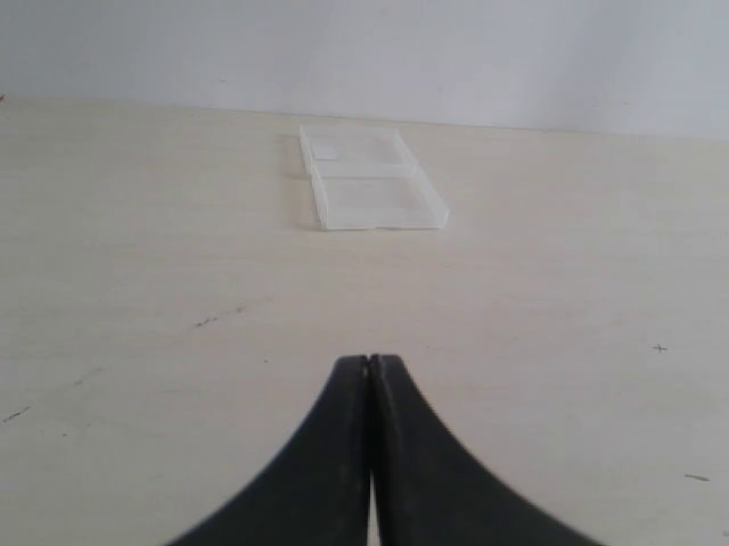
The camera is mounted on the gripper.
1. Which is closer: the surface at (308, 479), the case located at (368, 193)?
surface at (308, 479)
2. Which is closer: the surface at (422, 147), the surface at (557, 316)?
surface at (557, 316)
3. Which is closer: the surface at (576, 441), the surface at (377, 36)?
surface at (576, 441)
4. Which is closer: the surface at (186, 41), the surface at (542, 296)?
surface at (542, 296)
